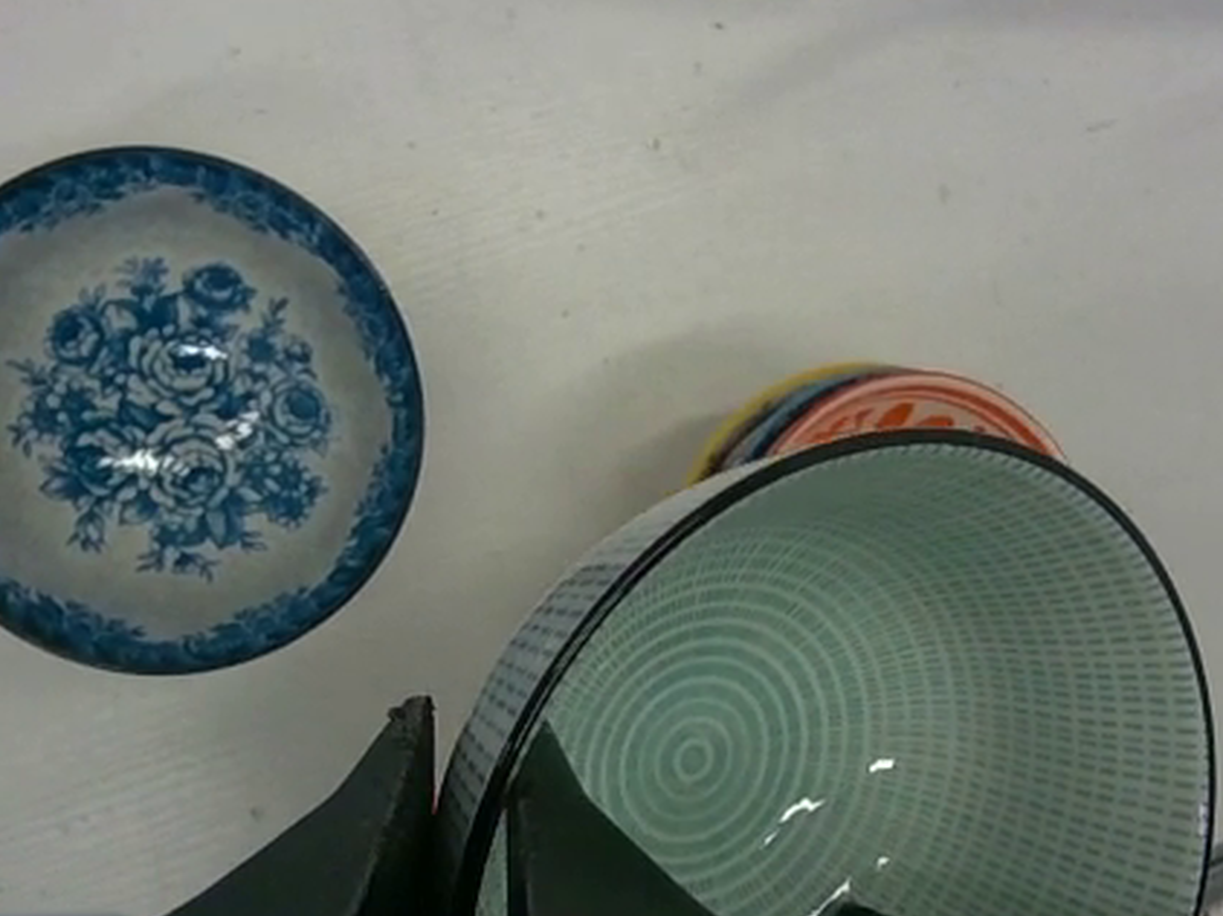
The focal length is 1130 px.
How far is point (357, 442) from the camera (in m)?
0.291
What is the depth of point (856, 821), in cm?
18.1
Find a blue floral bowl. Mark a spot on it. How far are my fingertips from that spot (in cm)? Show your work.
Where the fingertips would meet: pixel (463, 778), depth ~ 14.8 cm
Blue floral bowl: pixel (155, 395), depth ~ 29.8 cm
Forward = object depth - fingertip depth = 29.8 - 14.8 = 15.0 cm
Right of the fingertips ~ -9.0 cm
Down from the fingertips ~ -7.6 cm
Distance = sqrt(forward**2 + right**2 + down**2) = sqrt(15.0**2 + (-9.0)**2 + (-7.6)**2) = 19.1 cm
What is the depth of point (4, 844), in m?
0.345
